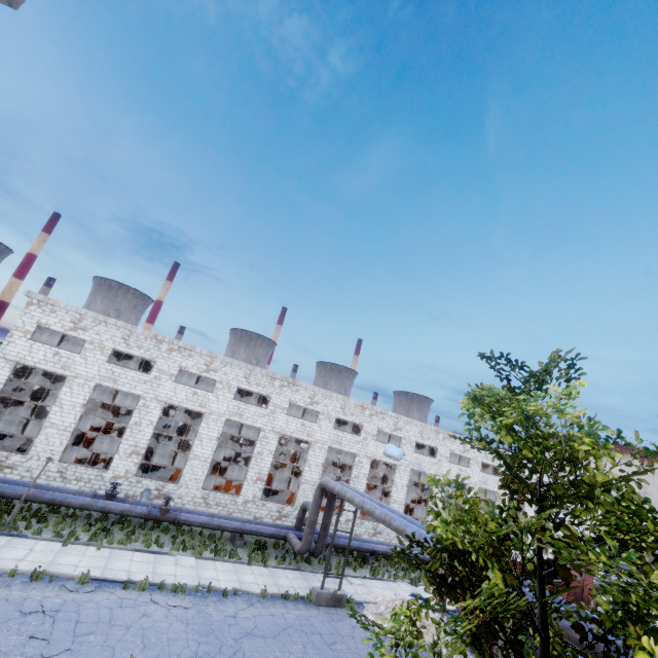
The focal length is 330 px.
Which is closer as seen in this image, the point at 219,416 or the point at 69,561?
the point at 69,561

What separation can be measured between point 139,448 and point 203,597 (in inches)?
470

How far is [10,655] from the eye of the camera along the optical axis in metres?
8.97

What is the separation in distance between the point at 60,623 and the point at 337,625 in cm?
1072

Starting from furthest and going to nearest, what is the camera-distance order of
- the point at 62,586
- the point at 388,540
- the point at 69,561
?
the point at 388,540
the point at 69,561
the point at 62,586

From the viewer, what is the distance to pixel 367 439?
29969mm

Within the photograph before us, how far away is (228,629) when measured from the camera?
41.0ft

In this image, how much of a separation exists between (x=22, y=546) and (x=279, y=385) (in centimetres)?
1675

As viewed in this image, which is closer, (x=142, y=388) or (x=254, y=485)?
(x=142, y=388)

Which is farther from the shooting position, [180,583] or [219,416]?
[219,416]

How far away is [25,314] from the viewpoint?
69.8 feet

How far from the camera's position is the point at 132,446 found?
2245 cm

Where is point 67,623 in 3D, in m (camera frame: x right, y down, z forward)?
(-8.39, 9.45, 10.55)

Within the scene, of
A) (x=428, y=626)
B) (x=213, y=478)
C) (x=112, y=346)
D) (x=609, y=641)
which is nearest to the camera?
(x=609, y=641)

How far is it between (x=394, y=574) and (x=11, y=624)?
20110mm

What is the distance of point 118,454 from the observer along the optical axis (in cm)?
2206

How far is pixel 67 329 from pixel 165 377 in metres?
6.88

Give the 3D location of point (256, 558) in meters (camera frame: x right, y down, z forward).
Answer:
(-4.06, 12.87, 18.42)

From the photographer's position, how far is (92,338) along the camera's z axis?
22.6 metres

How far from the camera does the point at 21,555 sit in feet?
44.0

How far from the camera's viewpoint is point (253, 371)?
26.7m

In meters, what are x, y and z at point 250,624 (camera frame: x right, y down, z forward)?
(-3.15, 11.82, 13.16)

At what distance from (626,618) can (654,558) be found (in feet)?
2.81
